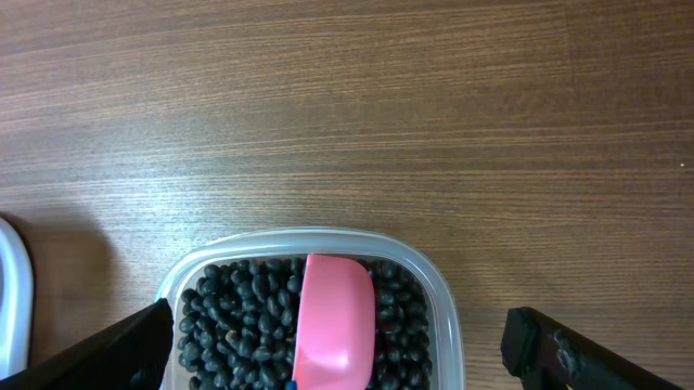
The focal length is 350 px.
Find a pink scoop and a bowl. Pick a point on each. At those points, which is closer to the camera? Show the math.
Pink scoop: pixel (336, 329), depth ≈ 15.3 cm
Bowl: pixel (297, 242), depth ≈ 17.9 cm
Comparison: 15.3 < 17.9
Closer to the camera: pink scoop
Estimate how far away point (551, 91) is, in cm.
23.0
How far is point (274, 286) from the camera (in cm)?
19.3
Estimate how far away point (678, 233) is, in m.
0.205
